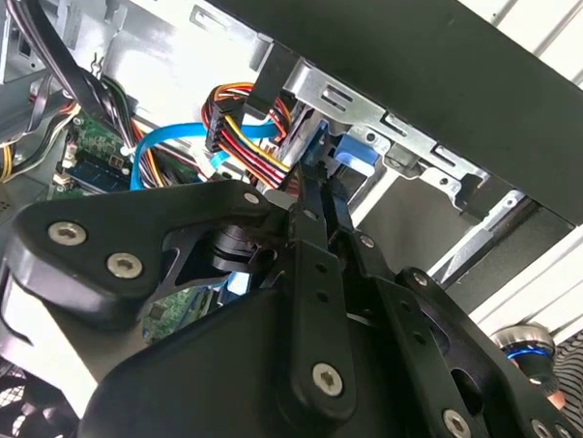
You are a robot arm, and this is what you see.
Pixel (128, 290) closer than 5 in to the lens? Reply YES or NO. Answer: YES
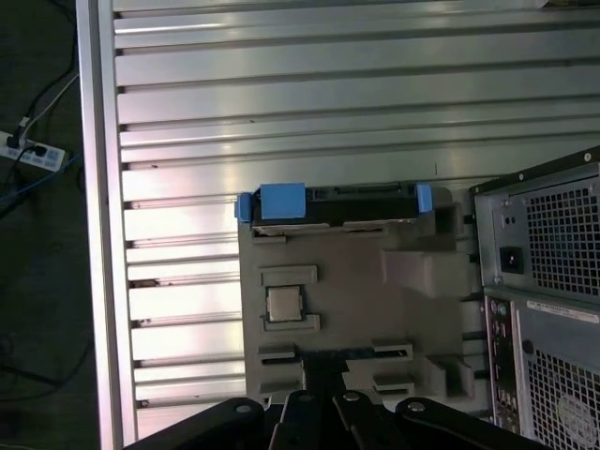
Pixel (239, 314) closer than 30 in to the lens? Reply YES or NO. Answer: YES
